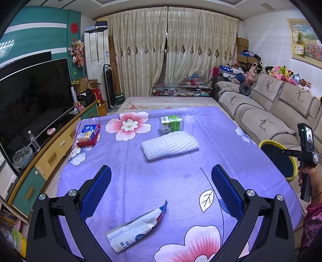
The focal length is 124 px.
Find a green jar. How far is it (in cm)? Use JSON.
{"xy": [170, 125], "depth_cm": 37.2}
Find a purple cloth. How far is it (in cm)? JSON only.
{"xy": [170, 177], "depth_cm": 25.9}
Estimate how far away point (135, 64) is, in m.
2.441
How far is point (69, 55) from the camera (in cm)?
143.4
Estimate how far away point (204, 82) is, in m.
2.545
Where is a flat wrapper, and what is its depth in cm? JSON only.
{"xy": [136, 230], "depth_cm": 14.8}
